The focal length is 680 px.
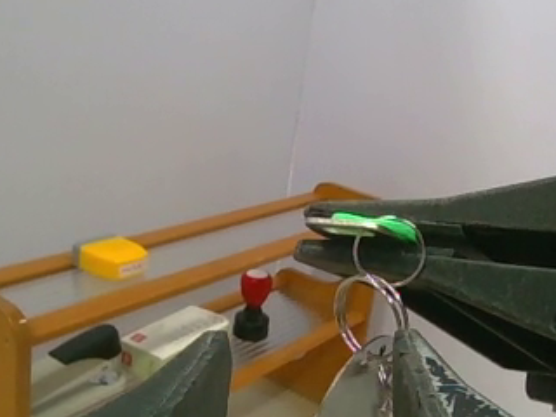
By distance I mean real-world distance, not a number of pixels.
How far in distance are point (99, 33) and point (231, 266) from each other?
0.869 feet

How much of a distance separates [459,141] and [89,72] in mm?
428

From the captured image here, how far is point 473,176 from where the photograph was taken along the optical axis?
0.808m

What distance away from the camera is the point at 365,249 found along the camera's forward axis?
0.176m

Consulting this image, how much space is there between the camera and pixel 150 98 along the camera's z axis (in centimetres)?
74.9

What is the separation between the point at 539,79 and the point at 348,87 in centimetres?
25.7

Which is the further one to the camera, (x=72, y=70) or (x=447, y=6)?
(x=447, y=6)

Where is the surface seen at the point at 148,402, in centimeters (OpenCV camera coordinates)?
(-1.9, 2.8, 10.0)

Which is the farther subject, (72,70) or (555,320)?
(72,70)

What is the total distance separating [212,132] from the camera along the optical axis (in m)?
0.840

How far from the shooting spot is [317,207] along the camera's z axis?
0.188 m

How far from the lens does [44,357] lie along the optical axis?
0.603 metres

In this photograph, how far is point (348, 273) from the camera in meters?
0.187

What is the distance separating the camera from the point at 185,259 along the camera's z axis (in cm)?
62.4

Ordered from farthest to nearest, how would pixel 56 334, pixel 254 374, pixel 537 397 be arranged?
pixel 254 374, pixel 56 334, pixel 537 397

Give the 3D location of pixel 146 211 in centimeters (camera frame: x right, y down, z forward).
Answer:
(-14.8, 0.4, 79.0)

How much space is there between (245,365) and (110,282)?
23.1 cm

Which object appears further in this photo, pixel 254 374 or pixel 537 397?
pixel 254 374

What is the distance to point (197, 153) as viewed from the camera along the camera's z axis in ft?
2.716

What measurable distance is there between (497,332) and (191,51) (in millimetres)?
655

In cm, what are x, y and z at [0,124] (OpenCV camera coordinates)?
(-24.3, -7.4, 62.5)

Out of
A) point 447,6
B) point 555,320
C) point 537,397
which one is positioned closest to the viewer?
point 555,320

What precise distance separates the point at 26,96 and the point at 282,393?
0.523 meters
